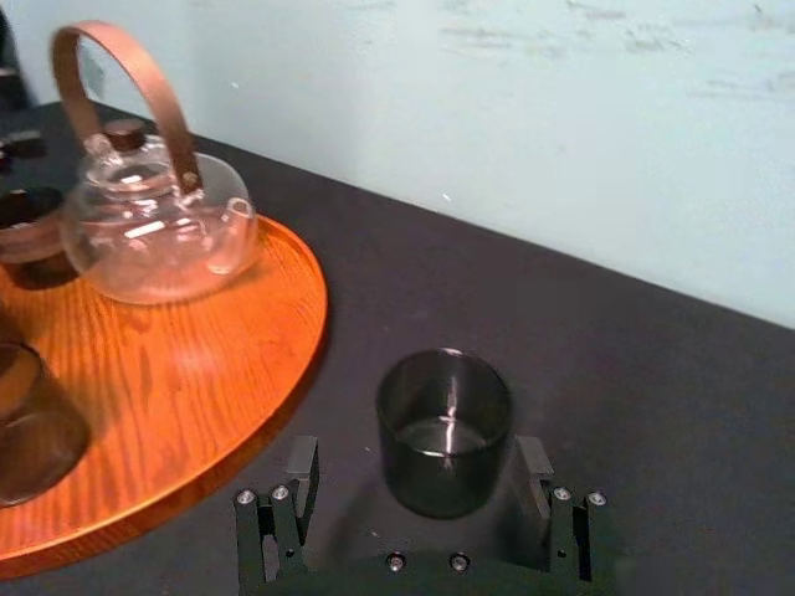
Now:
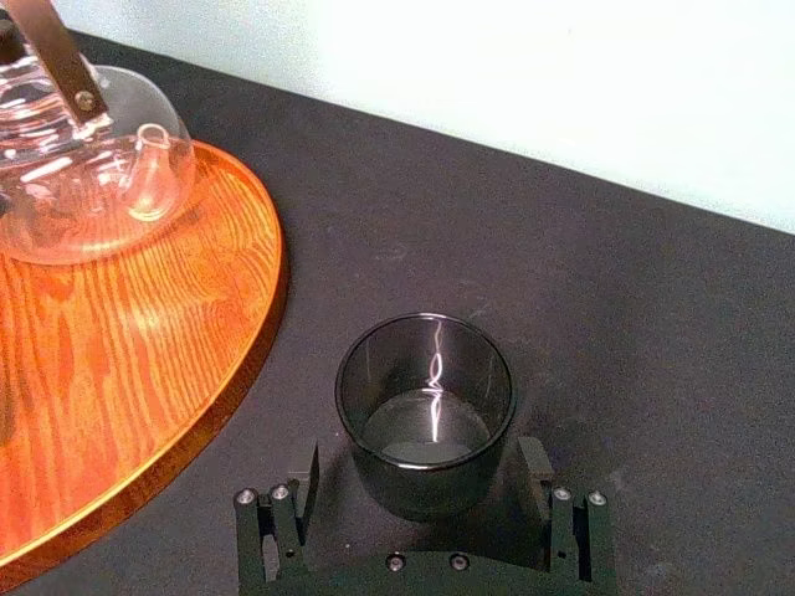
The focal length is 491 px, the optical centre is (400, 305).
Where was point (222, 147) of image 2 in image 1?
[279, 220]
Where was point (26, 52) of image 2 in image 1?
[147, 142]
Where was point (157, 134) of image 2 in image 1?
[241, 207]
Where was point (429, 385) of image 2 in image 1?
[445, 414]
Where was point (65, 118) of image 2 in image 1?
[170, 191]
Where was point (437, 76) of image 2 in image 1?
[458, 174]
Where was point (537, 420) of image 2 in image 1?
hidden
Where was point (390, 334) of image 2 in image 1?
[418, 365]
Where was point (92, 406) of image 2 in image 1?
[167, 416]
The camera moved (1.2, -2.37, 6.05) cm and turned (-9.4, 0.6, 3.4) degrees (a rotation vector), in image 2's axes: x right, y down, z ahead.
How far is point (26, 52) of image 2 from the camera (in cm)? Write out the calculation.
In image 1: (147, 142)
Lens distortion: small
Without the rotation = (147, 142) rotated by (9.4, -0.6, -3.4) degrees = (110, 63)
Shift in x = 110 - 26 = 84 px
Pixels from centre = 110 - 400 = -290 px
Depth = (focal length * move right - pixels from centre * move ahead) / shift = (491 * 1.2 - (-290) * 6.05) / 84 = (589.2 - (-1754.5)) / 84 = 2343.7 / 84 = 27.9 cm
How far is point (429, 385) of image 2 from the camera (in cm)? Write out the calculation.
In image 1: (445, 414)
Lens distortion: small
Without the rotation = (445, 414) rotated by (9.4, -0.6, -3.4) degrees = (443, 329)
Shift in y = 329 - 385 = -56 px
Pixels from centre = 329 - 305 = 24 px
Depth = (focal length * move down - pixels from centre * move ahead) / shift = (491 * (-2.37) - 24 * 6.05) / (-56) = (-1163.67 - 145.2) / (-56) = -1308.87 / (-56) = 23.4 cm
